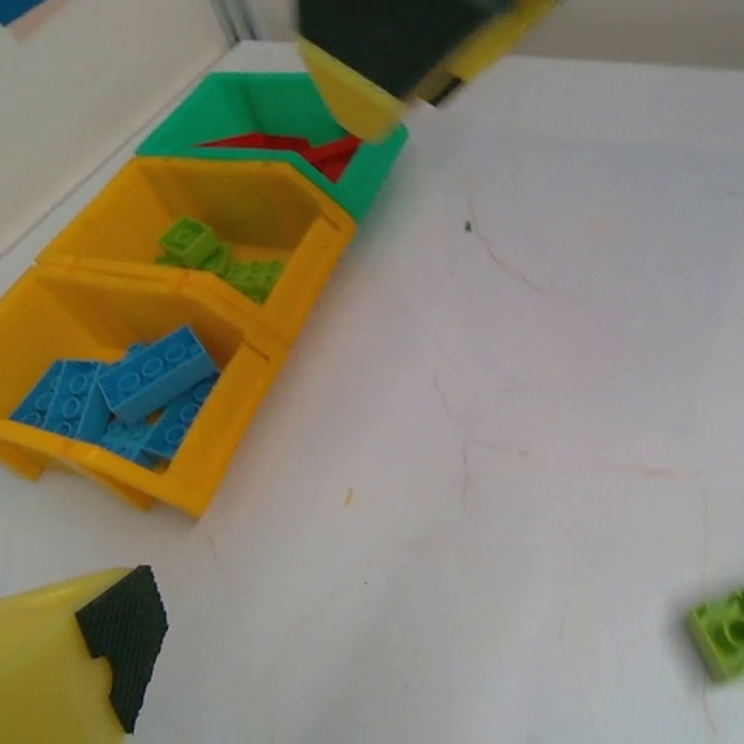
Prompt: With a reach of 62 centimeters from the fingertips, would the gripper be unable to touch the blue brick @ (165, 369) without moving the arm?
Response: no

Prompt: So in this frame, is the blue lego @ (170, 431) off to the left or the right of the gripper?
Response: left

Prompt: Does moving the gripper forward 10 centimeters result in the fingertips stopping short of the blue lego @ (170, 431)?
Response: yes

